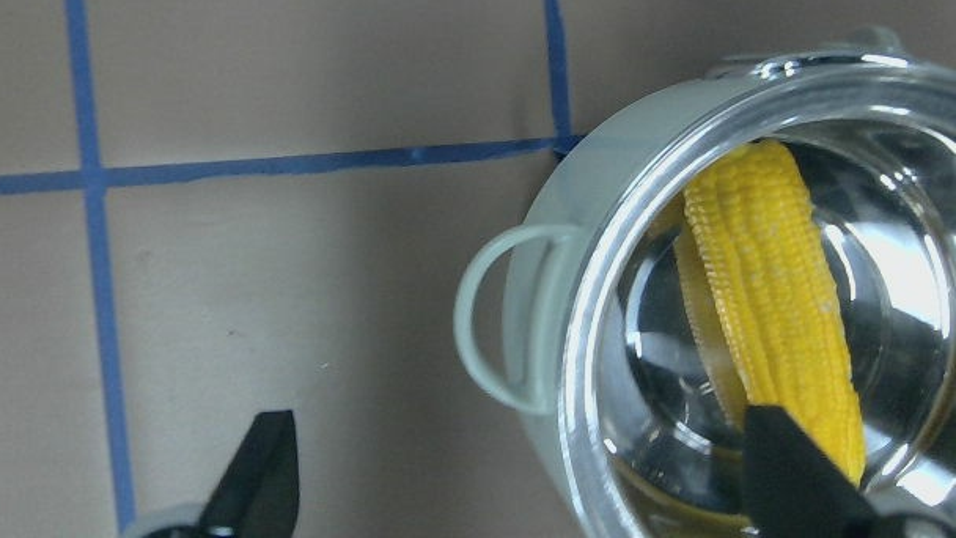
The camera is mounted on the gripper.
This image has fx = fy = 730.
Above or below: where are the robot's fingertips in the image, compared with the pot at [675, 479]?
The robot's fingertips appear above the pot at [675, 479] in the image.
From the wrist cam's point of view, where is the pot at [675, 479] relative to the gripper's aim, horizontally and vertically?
Aligning the claw with the pot in the gripper's own frame takes 0.092 m to the right and 0.116 m down.
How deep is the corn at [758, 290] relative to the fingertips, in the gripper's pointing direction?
For the fingertips to be even with the corn at [758, 290], the arm must advance 0.170 m.
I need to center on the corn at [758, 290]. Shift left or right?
With the gripper as reference, the corn at [758, 290] sits to the right.
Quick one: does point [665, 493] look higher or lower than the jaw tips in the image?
Point [665, 493] is lower in the image.
